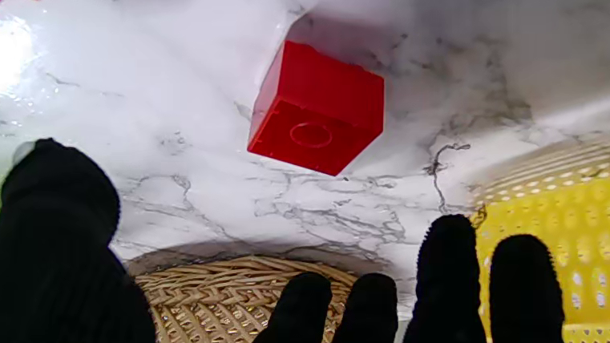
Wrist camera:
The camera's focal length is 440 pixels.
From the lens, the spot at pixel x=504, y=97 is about 14.0 centimetres away.
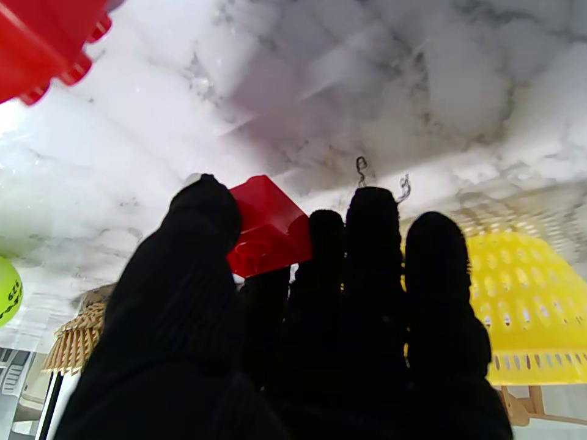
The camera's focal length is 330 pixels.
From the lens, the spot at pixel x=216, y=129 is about 12.8 centimetres away.
